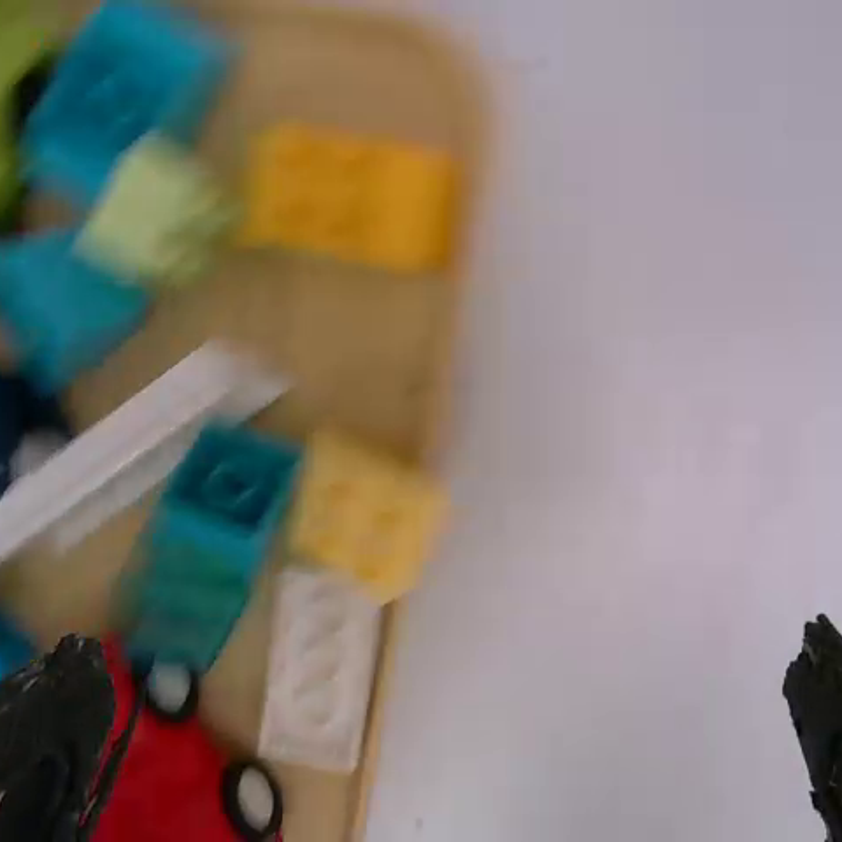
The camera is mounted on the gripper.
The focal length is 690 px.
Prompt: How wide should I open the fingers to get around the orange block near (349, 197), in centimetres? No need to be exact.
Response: Looks like 3 cm.

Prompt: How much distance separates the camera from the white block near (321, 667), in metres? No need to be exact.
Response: Roughly 0.22 m from the viewpoint.

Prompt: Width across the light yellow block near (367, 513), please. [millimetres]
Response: Roughly 44 mm.

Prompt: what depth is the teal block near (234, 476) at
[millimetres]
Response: The camera is 204 mm from the teal block near (234, 476).

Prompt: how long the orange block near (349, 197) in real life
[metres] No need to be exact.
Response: About 0.06 m, I think.

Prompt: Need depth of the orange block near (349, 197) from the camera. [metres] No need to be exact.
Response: 0.19 m or so.

